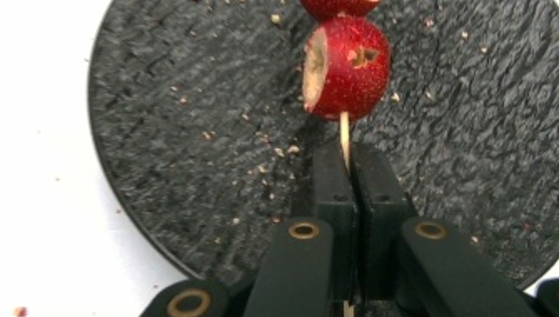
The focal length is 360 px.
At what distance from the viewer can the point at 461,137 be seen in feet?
0.483

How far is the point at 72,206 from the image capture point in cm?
14.6

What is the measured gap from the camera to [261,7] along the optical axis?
6.69 inches

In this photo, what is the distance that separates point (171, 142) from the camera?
13.8cm

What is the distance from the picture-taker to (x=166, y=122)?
14.1 centimetres

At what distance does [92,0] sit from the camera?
0.184m

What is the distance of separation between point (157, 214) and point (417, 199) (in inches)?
3.70

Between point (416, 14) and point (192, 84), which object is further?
point (416, 14)

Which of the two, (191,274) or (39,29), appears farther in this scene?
(39,29)

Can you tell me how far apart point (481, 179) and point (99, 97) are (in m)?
0.149

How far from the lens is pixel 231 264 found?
0.388 feet

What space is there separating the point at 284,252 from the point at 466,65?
0.142m

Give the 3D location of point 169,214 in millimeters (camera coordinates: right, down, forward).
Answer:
(-36, 19, 124)

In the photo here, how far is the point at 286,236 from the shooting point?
70 mm

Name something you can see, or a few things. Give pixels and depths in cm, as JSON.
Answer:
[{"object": "skewer", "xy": [342, 129], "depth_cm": 10.2}]

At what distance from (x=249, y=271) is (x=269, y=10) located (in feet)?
0.386

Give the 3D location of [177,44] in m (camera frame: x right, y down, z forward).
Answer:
(-0.043, -0.048, 0.156)

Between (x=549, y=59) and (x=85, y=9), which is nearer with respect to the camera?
(x=549, y=59)
